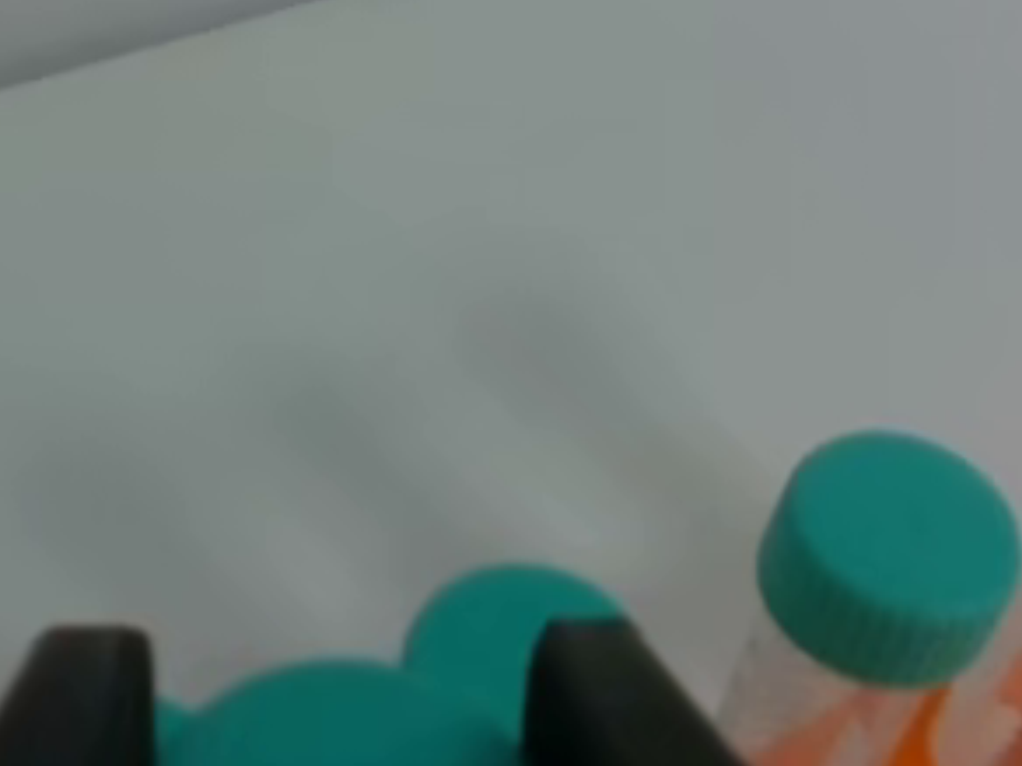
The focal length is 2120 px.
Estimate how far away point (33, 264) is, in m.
0.374
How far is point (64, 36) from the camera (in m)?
0.417
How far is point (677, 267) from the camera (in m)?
0.384
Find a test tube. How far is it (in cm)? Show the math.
Pixel: (890, 543)
Opposite edges: (761, 554), (935, 683)
Apparent size = √((935 - 761)² + (683 - 554)²) = 217 px
Actual size ≈ 1.8 cm
Distance from the camera = focal length × actual size / apparent size = 2120 × 1.8 / 217 = 17.6 cm
